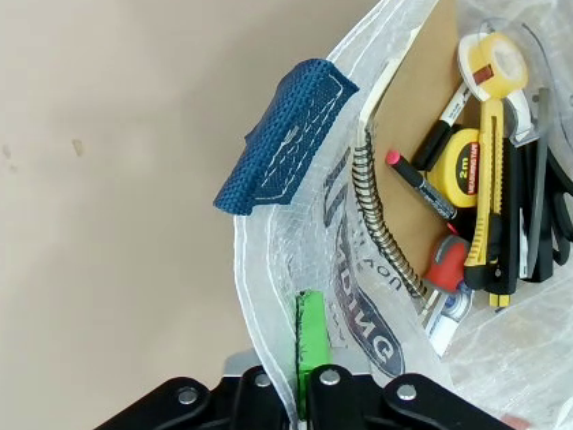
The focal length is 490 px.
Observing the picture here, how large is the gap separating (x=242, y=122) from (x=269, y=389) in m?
0.271

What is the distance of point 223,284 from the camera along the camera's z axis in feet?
1.214

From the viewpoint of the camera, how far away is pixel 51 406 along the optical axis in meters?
0.364

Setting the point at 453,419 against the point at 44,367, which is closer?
the point at 453,419

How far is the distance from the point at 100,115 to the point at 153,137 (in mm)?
44

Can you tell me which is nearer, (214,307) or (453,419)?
(453,419)

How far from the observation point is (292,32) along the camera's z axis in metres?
0.350

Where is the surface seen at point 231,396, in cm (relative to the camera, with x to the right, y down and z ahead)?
(-1.3, 4.2, 10.9)

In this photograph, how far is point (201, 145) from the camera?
353 mm

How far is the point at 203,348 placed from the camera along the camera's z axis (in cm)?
37.5

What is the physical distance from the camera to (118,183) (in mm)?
349

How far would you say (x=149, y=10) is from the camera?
33.4cm

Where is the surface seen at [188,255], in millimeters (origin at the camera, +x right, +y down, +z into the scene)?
(-73, 31, 363)

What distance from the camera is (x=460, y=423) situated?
0.091 metres

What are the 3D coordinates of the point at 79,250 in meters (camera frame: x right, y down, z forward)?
(-0.156, 0.027, 0.352)

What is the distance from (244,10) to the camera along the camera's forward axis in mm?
343

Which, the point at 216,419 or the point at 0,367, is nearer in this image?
the point at 216,419

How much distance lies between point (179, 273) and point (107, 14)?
0.662 ft

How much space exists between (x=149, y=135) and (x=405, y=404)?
0.968 feet

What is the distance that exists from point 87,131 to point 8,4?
0.409ft

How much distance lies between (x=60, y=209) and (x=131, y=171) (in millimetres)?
63
